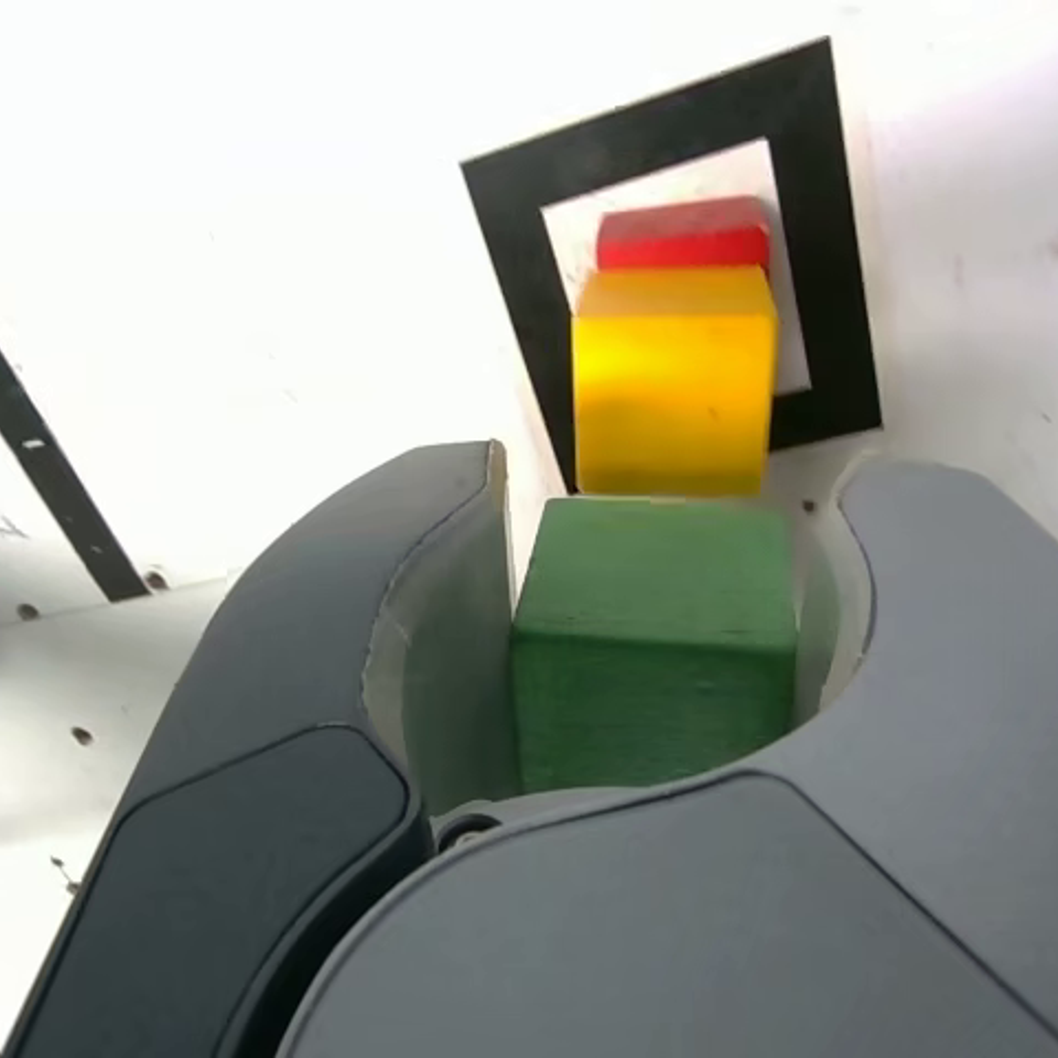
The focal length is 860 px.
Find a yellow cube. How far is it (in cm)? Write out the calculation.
Location: (673, 342)
Edge pixels: (574, 381), (772, 381)
Size in the image = 772 − 574 = 198 px
Physical size ≈ 4.0 cm
Distance from the camera = focal length × physical size ÷ size in the image = 860 × 4.0 ÷ 198 = 17.4 cm
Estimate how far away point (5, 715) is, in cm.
38.1
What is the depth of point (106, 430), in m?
0.297
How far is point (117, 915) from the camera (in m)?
0.063
